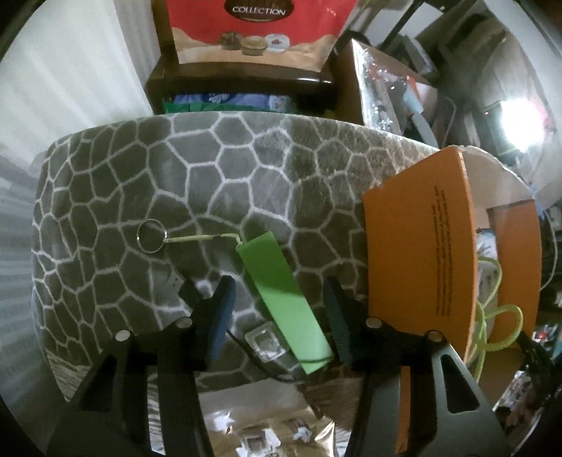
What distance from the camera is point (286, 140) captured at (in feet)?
0.521

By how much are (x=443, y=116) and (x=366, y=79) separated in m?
0.300

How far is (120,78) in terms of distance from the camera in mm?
212

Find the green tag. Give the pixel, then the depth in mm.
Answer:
[284, 302], 121 mm

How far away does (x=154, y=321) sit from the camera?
0.410 ft

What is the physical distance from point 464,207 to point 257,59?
18.62 inches

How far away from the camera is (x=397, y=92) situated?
1.352ft

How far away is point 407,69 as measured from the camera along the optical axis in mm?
421

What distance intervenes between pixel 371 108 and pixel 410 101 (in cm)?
16.8

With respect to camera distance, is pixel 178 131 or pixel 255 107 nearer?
pixel 178 131

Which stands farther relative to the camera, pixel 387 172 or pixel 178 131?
pixel 387 172

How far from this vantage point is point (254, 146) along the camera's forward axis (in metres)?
0.153

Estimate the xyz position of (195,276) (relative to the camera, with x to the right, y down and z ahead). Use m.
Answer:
(-0.056, 0.033, 0.136)

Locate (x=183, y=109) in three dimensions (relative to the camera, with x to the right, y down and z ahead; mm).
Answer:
(-207, -254, 388)

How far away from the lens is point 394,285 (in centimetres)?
12.3

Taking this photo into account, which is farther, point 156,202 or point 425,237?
point 156,202

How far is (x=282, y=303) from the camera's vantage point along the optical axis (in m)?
0.121

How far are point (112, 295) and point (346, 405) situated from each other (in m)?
0.214
